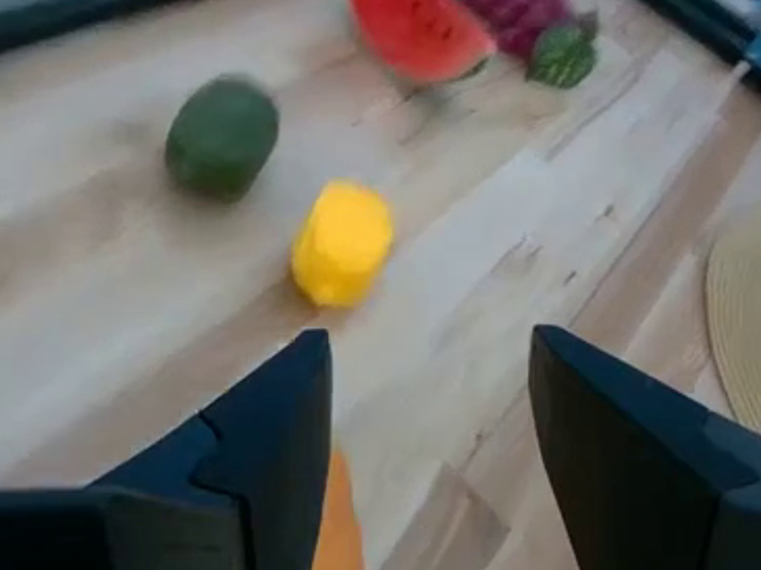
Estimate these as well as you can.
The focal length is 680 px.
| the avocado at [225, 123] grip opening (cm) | 4.9 |
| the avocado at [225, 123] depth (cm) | 33.5 |
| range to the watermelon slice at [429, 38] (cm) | 44.3 |
